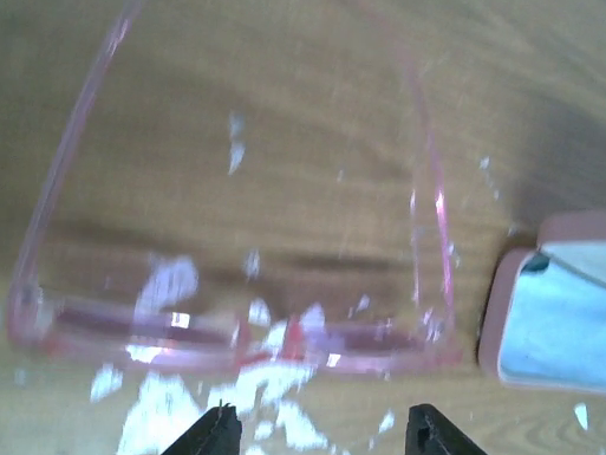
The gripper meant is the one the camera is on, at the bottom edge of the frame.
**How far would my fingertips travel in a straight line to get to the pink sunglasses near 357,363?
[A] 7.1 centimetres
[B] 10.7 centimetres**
B

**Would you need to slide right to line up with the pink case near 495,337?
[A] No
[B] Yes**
B

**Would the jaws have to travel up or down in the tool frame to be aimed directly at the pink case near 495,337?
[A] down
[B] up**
A

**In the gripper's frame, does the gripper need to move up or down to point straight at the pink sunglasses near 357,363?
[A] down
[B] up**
A

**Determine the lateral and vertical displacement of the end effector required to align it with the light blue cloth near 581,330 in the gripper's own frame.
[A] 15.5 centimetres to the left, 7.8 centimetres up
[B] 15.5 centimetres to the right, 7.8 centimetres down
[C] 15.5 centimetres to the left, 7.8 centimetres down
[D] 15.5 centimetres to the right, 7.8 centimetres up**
B

